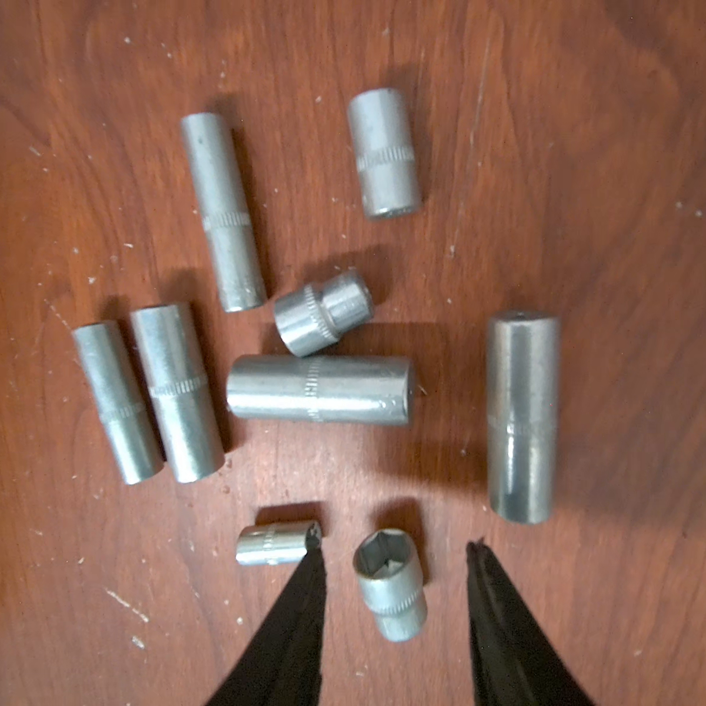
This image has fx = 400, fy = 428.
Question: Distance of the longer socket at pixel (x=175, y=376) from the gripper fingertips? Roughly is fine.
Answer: Roughly 8 cm.

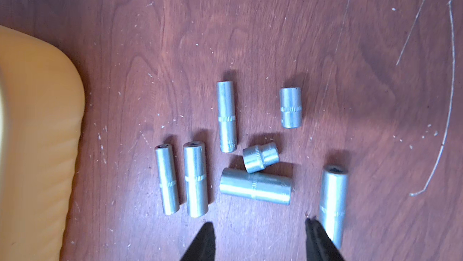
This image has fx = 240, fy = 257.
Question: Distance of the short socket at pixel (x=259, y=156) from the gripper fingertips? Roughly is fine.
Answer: Roughly 6 cm.

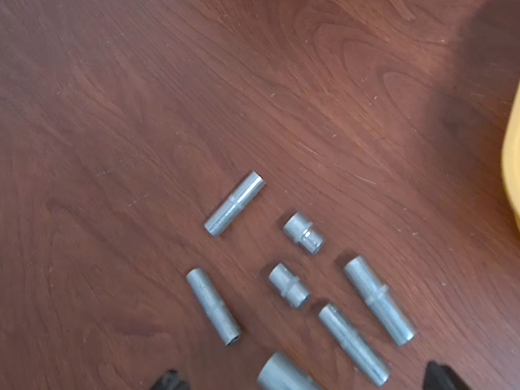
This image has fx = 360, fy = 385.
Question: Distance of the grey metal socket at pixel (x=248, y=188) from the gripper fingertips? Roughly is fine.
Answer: Roughly 15 cm.

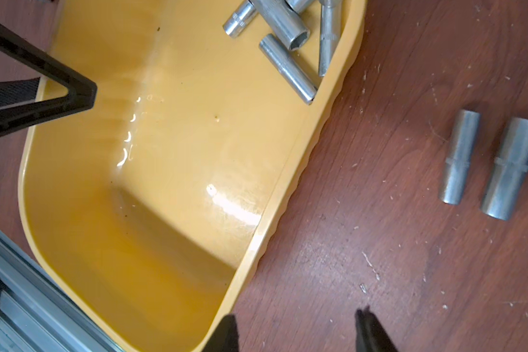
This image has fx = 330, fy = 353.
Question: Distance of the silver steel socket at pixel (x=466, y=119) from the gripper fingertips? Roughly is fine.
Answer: Roughly 13 cm.

